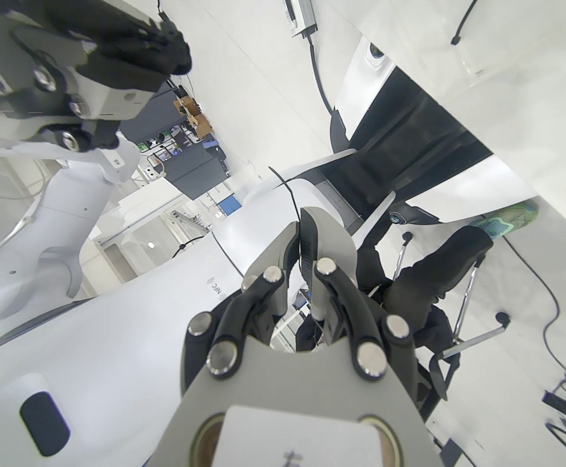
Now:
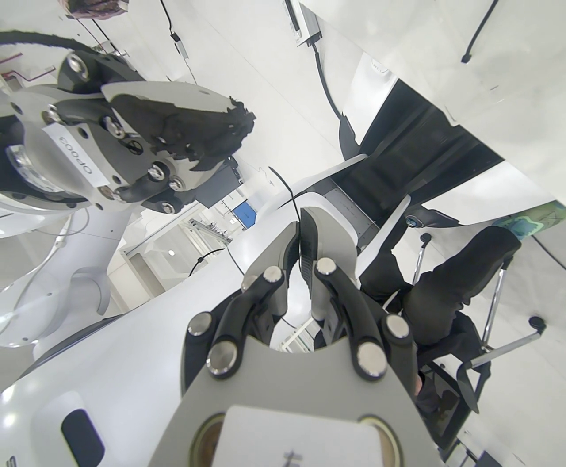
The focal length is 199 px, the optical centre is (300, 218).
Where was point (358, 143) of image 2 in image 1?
[348, 138]
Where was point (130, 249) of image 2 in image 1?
[106, 239]
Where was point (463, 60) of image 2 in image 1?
[453, 42]
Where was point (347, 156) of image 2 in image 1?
[336, 150]
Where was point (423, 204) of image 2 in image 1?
[407, 201]
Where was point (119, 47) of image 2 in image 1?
hidden
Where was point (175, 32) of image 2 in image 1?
[164, 12]
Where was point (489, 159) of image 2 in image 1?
[470, 159]
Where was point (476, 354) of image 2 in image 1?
[447, 345]
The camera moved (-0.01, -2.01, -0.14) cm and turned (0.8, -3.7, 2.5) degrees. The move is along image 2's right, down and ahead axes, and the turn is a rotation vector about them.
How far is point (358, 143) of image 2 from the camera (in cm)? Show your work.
Same point in image 1: (348, 138)
Lens distortion: small
Corrected for the turn = (348, 138) rotated by (-0.8, 3.7, -2.5) degrees = (358, 138)
Disparity in y = 138 − 143 = -5 px, too small to triangulate
Estimated depth ≈ 73.3 cm
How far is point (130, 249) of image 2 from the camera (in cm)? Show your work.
Same point in image 1: (106, 239)
Lens distortion: small
Corrected for the turn = (106, 239) rotated by (-0.8, 3.7, -2.5) degrees = (130, 248)
Disparity in y = 248 − 249 = -1 px, too small to triangulate
Estimated depth ≈ 527.1 cm
